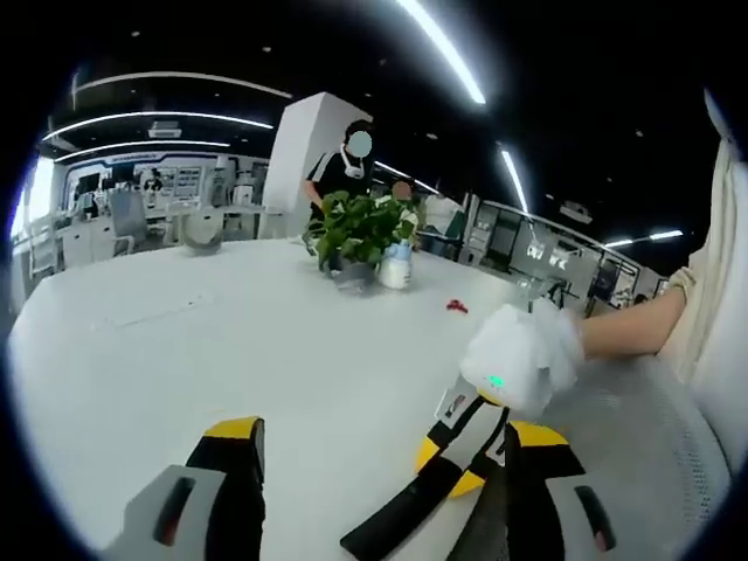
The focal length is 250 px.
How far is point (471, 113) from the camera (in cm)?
248.5
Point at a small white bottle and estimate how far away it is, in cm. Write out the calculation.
Position in the image: (395, 268)
Opposite edges: (393, 288), (396, 244)
Apparent size = sqrt((396 - 393)**2 + (288 - 244)**2) = 44 px
Actual size ~ 13.5 cm
Distance = focal length * actual size / apparent size = 250 * 13.5 / 44 = 76.7 cm
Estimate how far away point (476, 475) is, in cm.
17.7
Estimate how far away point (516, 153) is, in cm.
313.3
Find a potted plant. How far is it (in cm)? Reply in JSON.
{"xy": [362, 224], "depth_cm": 69.7}
